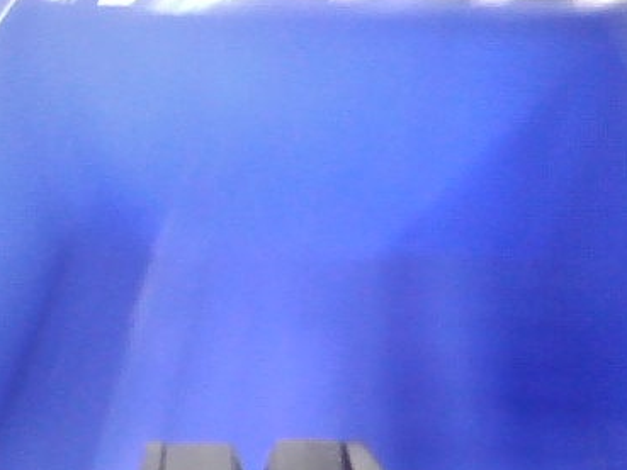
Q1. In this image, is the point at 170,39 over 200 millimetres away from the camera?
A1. Yes.

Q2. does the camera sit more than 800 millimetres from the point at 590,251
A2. No.

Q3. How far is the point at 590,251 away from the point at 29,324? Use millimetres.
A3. 313 millimetres.

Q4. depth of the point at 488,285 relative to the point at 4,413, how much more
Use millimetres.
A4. 96 millimetres.

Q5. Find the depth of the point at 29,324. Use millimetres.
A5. 468 millimetres.

